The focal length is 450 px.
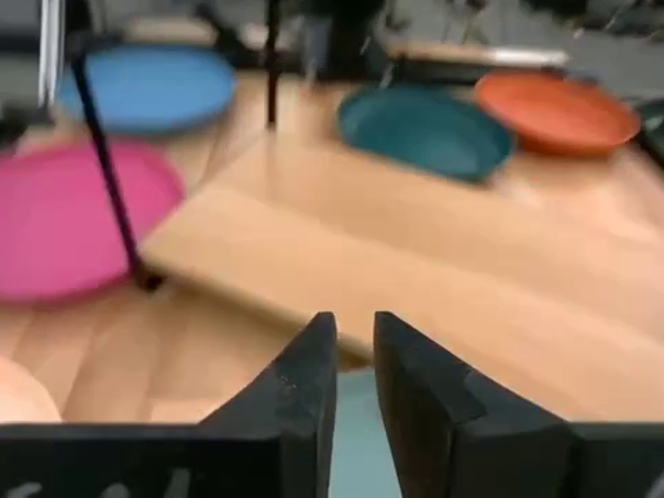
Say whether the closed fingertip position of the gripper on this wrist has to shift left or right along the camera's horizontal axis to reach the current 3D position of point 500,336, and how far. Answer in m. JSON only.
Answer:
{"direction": "right", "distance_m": 0.096}

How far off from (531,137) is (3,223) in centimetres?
53.7

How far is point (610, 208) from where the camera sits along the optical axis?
463 millimetres

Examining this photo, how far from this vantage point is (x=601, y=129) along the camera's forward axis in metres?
0.568

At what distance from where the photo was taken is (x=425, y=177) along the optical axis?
40.0cm

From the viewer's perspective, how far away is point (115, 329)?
294mm

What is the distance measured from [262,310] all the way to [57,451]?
24.8cm

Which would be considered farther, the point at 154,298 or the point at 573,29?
the point at 573,29

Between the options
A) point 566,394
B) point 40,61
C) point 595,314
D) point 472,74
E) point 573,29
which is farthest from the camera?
point 573,29

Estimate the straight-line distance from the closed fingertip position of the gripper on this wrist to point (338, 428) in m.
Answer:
0.175

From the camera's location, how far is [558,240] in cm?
35.4

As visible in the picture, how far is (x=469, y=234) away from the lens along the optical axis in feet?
1.145

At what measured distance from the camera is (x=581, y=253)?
1.129 ft

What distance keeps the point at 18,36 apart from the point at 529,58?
2.452 ft

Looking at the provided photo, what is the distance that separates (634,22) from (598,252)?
3862 millimetres

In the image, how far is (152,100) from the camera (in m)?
0.518

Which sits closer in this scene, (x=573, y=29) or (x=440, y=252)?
(x=440, y=252)

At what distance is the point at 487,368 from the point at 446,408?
216 millimetres

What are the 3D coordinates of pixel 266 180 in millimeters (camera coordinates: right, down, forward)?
(-55, -57, 370)

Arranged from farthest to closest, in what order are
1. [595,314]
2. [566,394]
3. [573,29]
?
[573,29], [595,314], [566,394]

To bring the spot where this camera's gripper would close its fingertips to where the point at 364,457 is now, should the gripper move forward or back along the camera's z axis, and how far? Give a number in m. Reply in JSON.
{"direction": "forward", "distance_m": 0.142}

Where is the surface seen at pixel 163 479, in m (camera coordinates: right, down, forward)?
(-0.013, 0.017, 0.033)

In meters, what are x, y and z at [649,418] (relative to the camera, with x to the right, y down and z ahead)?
(0.171, 0.091, 0.244)

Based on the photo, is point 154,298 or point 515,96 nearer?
point 154,298

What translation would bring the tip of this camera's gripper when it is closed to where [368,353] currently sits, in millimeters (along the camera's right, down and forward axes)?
(15, 43, 155)

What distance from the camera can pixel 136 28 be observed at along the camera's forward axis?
2.149ft

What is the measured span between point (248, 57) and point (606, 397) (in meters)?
0.557
